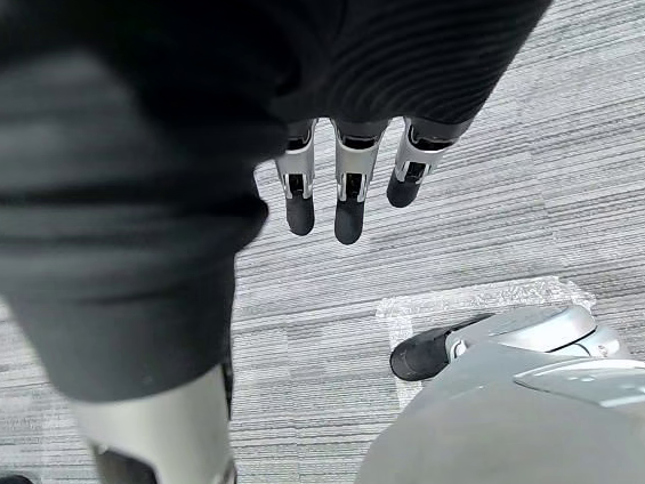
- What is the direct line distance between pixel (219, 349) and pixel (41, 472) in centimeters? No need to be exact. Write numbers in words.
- One hundred thirteen centimetres
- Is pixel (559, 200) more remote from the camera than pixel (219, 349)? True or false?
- True
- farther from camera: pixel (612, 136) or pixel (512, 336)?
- Pixel (612, 136)
